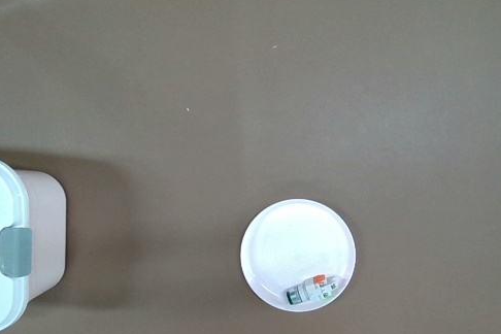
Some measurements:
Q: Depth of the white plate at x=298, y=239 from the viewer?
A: 65.0 cm
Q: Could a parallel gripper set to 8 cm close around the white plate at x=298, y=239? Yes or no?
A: no
